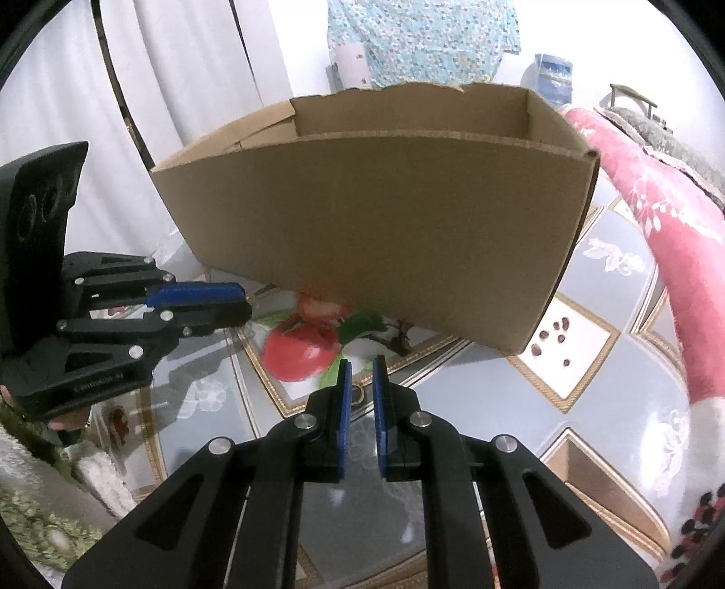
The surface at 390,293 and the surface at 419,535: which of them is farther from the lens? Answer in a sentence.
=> Between the surface at 390,293 and the surface at 419,535, the greater distance from the camera belongs to the surface at 390,293.
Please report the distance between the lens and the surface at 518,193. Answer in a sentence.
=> The surface at 518,193 sits 7.4 cm from the camera.
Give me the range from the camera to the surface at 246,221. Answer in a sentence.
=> Looking through the camera, the surface at 246,221 is about 15.6 cm away.
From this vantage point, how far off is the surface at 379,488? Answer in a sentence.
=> The surface at 379,488 appears at a camera distance of 10.7 cm.
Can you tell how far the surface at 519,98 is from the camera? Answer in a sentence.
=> In camera coordinates, the surface at 519,98 has a depth of 18.1 cm.
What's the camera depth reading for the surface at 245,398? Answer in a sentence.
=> The surface at 245,398 has a depth from the camera of 15.1 cm.
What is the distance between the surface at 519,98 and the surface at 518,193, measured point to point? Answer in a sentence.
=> The distance of the surface at 519,98 from the surface at 518,193 is about 21.9 cm.
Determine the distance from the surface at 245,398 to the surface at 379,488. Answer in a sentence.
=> The segment joining the surface at 245,398 and the surface at 379,488 has a length of 9.3 cm.
